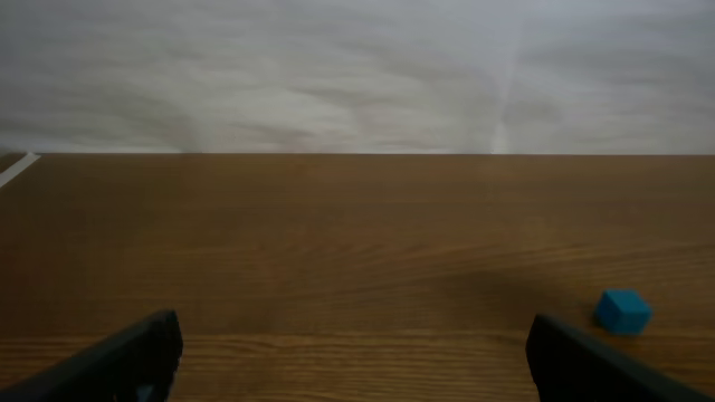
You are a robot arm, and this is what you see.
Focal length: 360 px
[request] Depth to point (640, 51), please. Use cm.
[reply] Approximately 56.0 cm.
[request] How far is point (685, 336) from point (552, 193) in cm?
[reply] roughly 25.1 cm
[request] Based on this photo, what's the distance between point (611, 155) and the blue cube near (622, 310) in cm?
[reply] That's roughly 45.7 cm.
